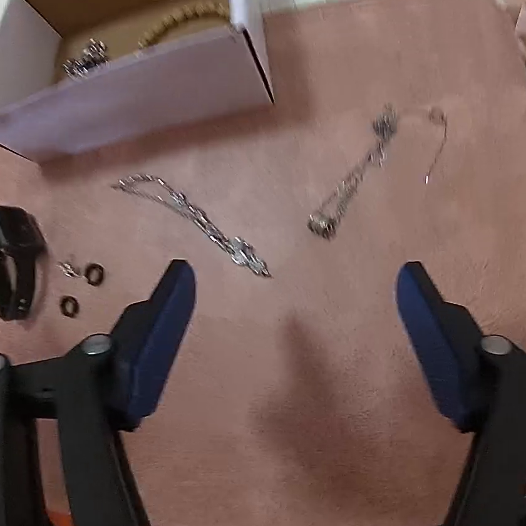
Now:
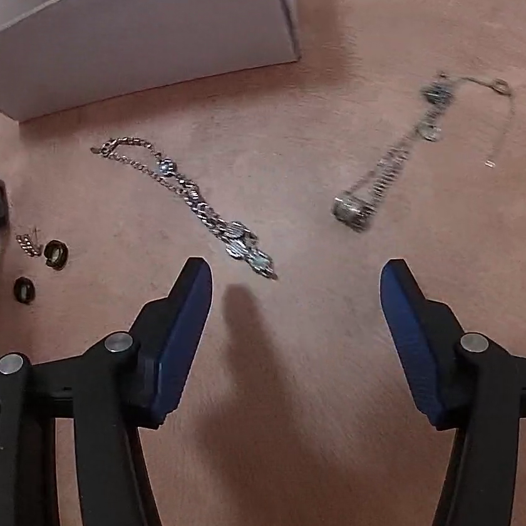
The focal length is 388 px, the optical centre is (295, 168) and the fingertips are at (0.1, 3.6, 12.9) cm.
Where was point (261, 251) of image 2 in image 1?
[258, 259]
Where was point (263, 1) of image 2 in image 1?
[244, 69]
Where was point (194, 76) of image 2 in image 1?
[189, 121]
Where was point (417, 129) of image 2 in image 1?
[369, 156]
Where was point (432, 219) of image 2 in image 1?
[383, 226]
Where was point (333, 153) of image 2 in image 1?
[305, 178]
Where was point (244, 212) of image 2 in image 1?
[242, 229]
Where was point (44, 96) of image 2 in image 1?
[62, 145]
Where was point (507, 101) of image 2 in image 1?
[443, 127]
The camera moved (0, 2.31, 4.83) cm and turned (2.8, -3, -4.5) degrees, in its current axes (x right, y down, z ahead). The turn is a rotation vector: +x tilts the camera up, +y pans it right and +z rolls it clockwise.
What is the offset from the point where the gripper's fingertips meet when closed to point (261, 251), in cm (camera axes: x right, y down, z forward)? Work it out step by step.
Match in image 1: (258, 259)
Lens distortion: small
Without the rotation = (258, 259) rotated by (-2.8, 3, 4.5) degrees = (270, 276)
Disparity in y = 276 - 251 = 25 px
Pixels from centre = 276 - 168 = 108 px
Depth = (focal length * move down - pixels from centre * move ahead) / disparity = (388 * 2.31 - 108 * 4.83) / 25 = (896.28 - 521.64) / 25 = 374.64 / 25 = 15.0 cm
Right of the camera = (x - centre x) * depth / focal length = (261 - 295) * 15.0 / 388 = -1.3 cm
Down from the camera = (y - centre y) * depth / focal length = (251 - 168) * 15.0 / 388 = 3.2 cm
From the fingertips = (right, down, depth) - fingertips = (-1.3, 3.2, 15.0) - (0.1, 3.6, 12.9) = (-1.4, -0.4, 2.1) cm
Would the fingertips close on that exact spot? no
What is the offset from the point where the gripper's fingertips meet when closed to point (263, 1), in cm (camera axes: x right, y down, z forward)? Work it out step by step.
Match in image 1: (244, 69)
Lens distortion: too large to triangulate
Depth ~ 13.8 cm
Right of the camera ~ -1.2 cm
Down from the camera ~ -6.4 cm
From the fingertips = (right, down, depth) - fingertips = (-1.2, -6.4, 13.8) - (0.1, 3.6, 12.9) = (-1.3, -10.0, 0.9) cm
Would the fingertips close on that exact spot? no
